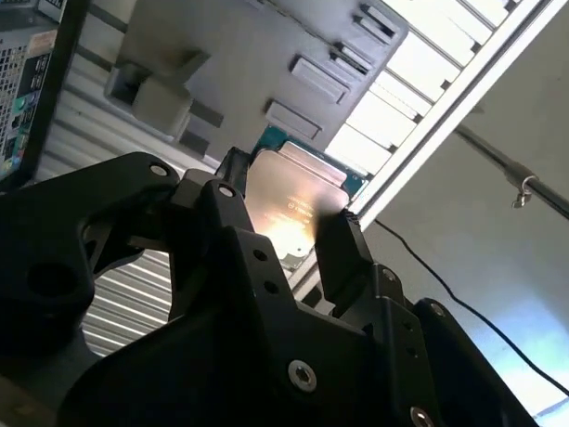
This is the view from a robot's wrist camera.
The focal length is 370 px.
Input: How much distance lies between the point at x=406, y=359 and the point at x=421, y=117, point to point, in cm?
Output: ~35.1 cm
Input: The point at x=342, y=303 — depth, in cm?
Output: It's 12.6 cm away.
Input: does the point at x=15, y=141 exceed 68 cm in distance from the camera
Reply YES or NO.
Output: NO
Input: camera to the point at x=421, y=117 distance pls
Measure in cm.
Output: Estimated at 38.3 cm.
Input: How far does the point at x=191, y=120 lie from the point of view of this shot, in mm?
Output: The depth is 363 mm.
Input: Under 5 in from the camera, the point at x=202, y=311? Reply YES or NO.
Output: YES
